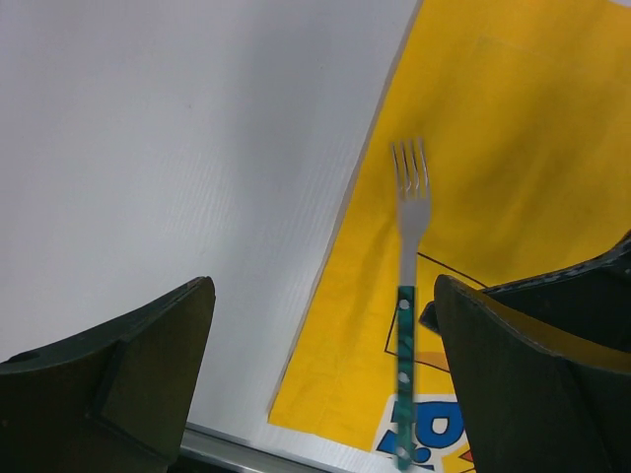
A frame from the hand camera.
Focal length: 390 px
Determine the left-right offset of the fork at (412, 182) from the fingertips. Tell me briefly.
About 2.5 inches to the right.
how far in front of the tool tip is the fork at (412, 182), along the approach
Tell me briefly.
5.1 inches more.
